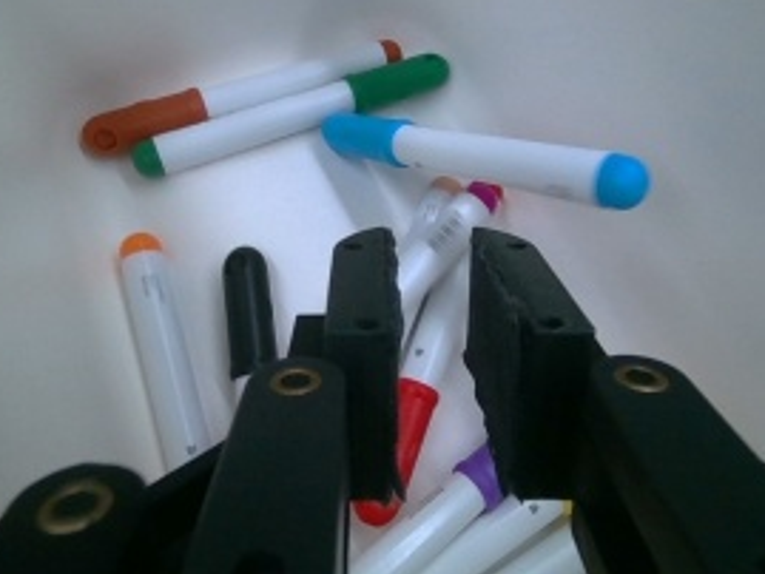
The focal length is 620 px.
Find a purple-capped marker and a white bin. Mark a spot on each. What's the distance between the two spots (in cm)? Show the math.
Purple-capped marker: pixel (416, 538), depth ≈ 19.6 cm
White bin: pixel (652, 29), depth ≈ 18.3 cm
Gap in the image plane ≈ 17.2 cm
Depth gap = 19.6 − 18.3 = 1.3 cm
Distance = √(gap in the image plane² + depth gap²) = √(17.2² + 1.3²) = 17.2 cm
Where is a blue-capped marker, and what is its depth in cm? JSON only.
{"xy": [601, 177], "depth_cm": 16.8}
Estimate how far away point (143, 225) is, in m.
0.236
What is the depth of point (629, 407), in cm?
6.5
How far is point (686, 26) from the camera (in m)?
0.172
